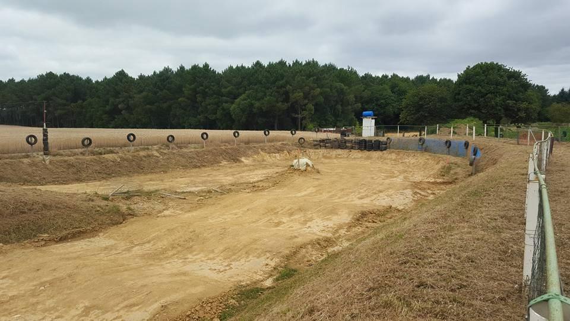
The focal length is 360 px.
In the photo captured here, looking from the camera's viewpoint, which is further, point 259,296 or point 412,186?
point 412,186

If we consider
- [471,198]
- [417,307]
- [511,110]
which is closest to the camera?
[417,307]

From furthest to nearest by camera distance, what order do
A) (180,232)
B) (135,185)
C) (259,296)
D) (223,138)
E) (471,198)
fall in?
(223,138) → (135,185) → (180,232) → (471,198) → (259,296)

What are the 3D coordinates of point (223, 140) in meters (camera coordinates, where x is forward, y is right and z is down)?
(34.50, -5.90, -1.91)

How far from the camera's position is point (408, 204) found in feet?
52.6

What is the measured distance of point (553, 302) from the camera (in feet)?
6.05

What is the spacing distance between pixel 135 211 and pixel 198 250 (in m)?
5.22

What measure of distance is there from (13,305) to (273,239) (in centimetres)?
602

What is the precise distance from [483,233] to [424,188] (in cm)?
1402

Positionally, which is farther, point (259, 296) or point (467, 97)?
point (467, 97)

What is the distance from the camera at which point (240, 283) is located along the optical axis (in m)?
7.82

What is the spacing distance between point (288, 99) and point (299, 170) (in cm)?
4780

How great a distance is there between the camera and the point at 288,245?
32.8 feet

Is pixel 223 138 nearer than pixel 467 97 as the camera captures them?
Yes

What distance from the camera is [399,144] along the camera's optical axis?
35.5 meters

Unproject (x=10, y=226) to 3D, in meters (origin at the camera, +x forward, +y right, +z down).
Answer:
(10.34, -7.89, 1.91)

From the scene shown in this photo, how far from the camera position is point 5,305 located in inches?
267

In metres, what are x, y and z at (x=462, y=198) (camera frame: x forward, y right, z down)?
(9.48, 4.70, 1.00)

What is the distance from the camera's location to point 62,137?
26.6m

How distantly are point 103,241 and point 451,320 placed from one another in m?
10.1

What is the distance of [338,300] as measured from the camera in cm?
432

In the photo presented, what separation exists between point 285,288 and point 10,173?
1878 cm

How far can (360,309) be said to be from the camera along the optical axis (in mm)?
3926
